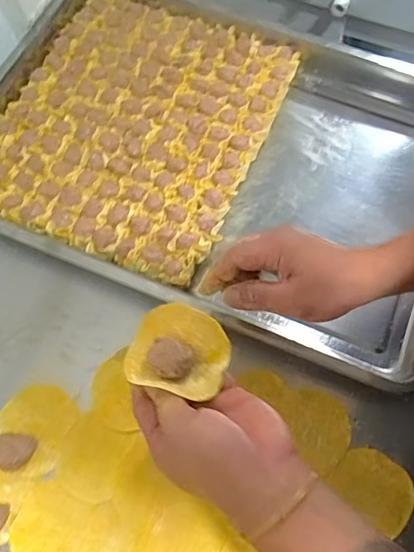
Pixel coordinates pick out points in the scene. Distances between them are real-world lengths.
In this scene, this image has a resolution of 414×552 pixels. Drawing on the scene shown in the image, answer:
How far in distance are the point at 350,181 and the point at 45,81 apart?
40.3cm

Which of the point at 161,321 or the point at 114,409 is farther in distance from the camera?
the point at 114,409

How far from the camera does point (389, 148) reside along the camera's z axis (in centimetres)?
59.2

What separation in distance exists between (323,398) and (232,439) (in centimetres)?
18.4

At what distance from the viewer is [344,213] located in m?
0.573

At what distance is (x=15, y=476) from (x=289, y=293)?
0.328 meters

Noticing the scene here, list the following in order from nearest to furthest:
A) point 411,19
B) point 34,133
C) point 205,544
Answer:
1. point 205,544
2. point 34,133
3. point 411,19

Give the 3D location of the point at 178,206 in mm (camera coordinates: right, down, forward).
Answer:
(-29, -80, 563)

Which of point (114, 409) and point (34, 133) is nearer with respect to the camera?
point (114, 409)

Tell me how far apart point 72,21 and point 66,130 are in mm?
176

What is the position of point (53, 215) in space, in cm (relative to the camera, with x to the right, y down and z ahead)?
(-16.7, -6.9, 57.0)

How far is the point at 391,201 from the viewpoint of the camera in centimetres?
57.3

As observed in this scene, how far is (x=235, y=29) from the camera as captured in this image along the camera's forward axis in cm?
63.4

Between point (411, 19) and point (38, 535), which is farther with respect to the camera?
point (411, 19)

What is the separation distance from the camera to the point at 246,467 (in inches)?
13.19

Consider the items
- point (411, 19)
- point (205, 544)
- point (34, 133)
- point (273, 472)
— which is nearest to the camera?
point (273, 472)

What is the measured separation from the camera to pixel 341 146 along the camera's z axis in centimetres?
60.1

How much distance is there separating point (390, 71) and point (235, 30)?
210 mm

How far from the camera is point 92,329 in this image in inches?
21.62

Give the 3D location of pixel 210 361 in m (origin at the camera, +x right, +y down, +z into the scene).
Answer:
(0.005, 0.069, 0.400)

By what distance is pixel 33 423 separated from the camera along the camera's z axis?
0.521 m

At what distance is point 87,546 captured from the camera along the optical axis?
475mm

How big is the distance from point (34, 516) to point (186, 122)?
0.449 meters
